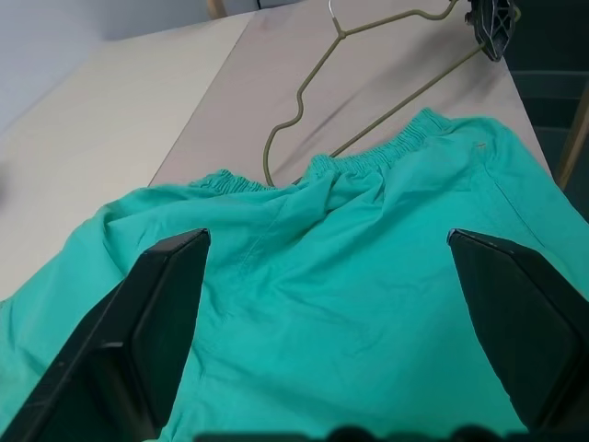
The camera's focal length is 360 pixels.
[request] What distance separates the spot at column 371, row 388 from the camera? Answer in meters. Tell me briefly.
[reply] It's roughly 0.199 m from the lens.
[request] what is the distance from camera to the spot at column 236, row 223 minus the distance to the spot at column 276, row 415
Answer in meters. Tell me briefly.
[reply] About 0.074 m further away.
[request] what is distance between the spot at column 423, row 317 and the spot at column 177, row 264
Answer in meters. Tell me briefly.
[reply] approx 0.182 m
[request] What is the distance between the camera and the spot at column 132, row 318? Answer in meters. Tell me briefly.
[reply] Roughly 0.063 m from the viewpoint.
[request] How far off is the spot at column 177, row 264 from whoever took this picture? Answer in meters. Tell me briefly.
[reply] It's 0.078 m away.
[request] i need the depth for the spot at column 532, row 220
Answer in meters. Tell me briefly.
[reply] Roughly 0.239 m.
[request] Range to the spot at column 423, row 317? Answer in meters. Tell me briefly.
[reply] That's 0.218 m.
